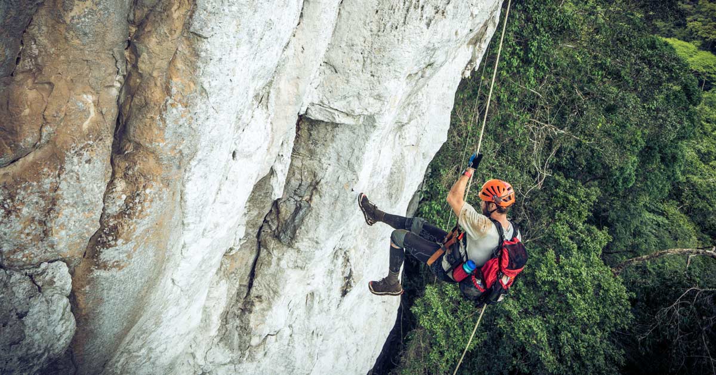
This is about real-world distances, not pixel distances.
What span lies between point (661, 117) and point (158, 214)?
1104cm

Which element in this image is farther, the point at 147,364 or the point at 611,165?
the point at 611,165

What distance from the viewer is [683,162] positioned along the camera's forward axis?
11.1 m

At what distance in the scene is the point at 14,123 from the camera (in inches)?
101

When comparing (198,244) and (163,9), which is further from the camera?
(198,244)

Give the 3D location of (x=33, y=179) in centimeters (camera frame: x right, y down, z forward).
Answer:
(-197, -5, 263)

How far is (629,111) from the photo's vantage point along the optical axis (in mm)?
9586

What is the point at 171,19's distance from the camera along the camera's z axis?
2777mm

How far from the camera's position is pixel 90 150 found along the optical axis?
287 centimetres

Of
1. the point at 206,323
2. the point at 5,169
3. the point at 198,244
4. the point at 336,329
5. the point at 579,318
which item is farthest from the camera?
the point at 579,318

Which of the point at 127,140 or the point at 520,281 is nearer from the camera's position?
the point at 127,140

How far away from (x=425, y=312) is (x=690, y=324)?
15.2ft

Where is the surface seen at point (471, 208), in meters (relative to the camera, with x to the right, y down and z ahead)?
(1.05, 0.19, 3.99)

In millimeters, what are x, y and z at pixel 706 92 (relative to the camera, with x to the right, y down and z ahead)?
(10869, -2971, 13531)

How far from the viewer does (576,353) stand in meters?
8.02

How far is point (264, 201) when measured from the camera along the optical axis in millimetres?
4742

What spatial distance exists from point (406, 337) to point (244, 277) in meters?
5.63

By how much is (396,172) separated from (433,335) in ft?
14.2

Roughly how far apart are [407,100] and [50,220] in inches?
151

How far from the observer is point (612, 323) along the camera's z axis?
7973mm

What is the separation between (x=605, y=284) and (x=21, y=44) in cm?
892

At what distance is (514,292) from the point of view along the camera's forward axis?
28.6 ft

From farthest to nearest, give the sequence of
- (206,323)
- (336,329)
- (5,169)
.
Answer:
1. (336,329)
2. (206,323)
3. (5,169)
